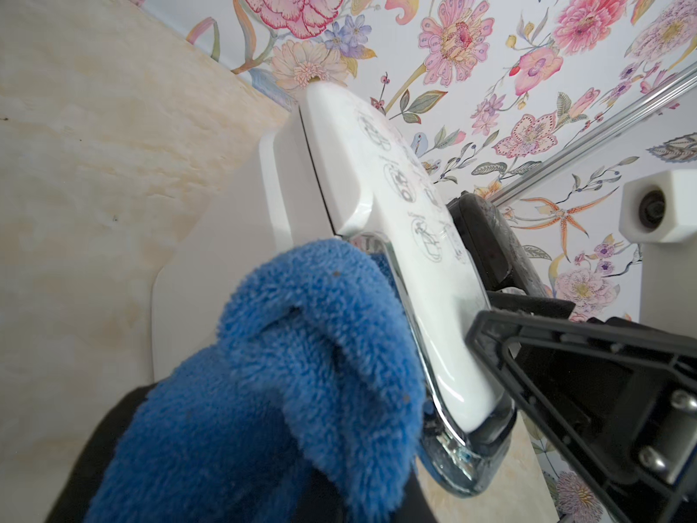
how far is point (47, 122) from point (139, 315) in real life
Use centimeters. Answer in a sentence.
Answer: I'd say 18.6 cm.
Of the two, point (136, 128) and point (502, 98), which one is farther back? Answer in a sentence.
Answer: Point (502, 98) is the more distant one.
how far between point (52, 457) and point (136, 128)
Use centimeters. Tell me briefly.
Answer: Best guess: 29.0 cm.
Which one is more distant from the lens: point (139, 315) or point (142, 166)? Answer in a sentence.
Answer: I'd go with point (142, 166).
Compare the depth of point (52, 457) and point (47, 122). Which is farther? Answer in a sentence.
Answer: Point (47, 122) is further away.
i need the depth for point (86, 70)
Use centimeters. Answer in a sentence.
Answer: It's about 32.2 cm away.
